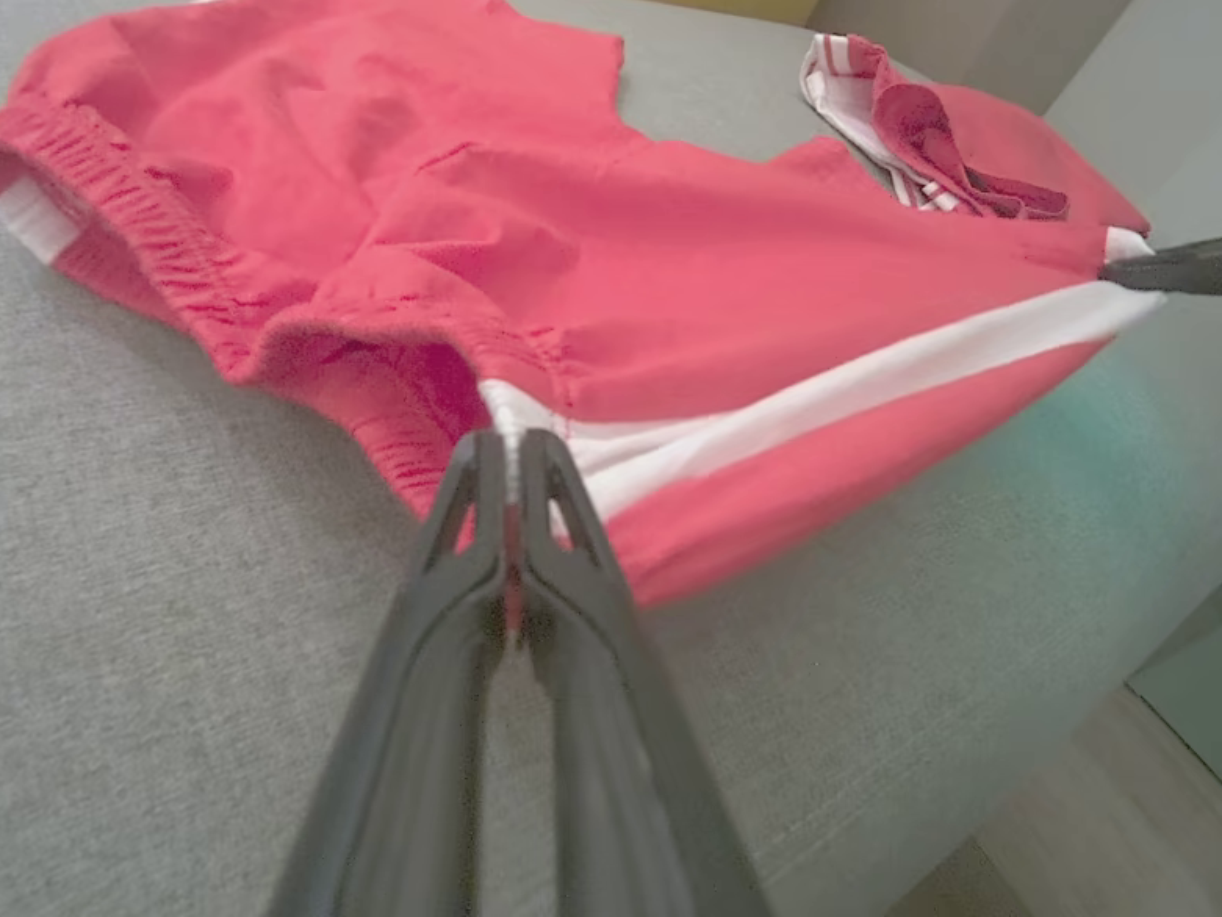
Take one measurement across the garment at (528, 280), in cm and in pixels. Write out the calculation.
Actual size: about 24.8 cm
Opposite edges: (11, 86), (961, 444)
Size in pixels = sqrt((961 - 11)^2 + (444 - 86)^2) = 1015 px
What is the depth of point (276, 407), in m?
0.189
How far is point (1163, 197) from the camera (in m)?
0.822
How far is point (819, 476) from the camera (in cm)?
14.9
